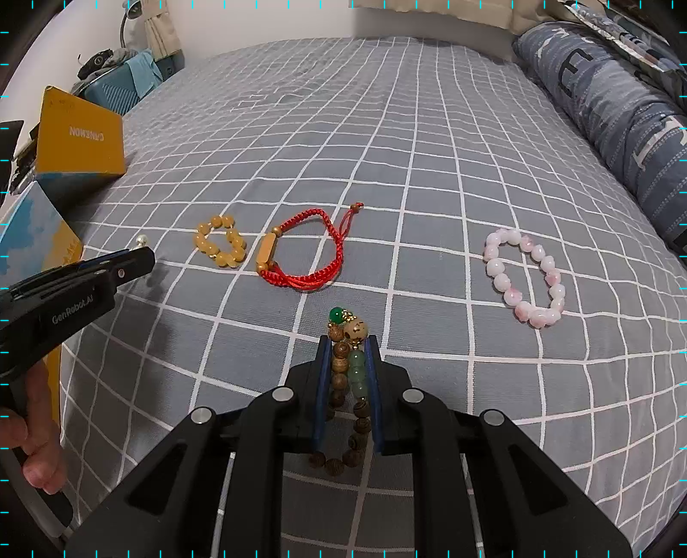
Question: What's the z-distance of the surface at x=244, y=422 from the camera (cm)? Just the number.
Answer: 6

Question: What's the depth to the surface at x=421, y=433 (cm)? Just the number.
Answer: 6

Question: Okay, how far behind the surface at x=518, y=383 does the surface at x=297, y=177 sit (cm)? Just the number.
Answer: 11

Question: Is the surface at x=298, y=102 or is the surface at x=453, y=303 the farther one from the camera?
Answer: surface at x=298, y=102

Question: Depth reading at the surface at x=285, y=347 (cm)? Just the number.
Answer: 14

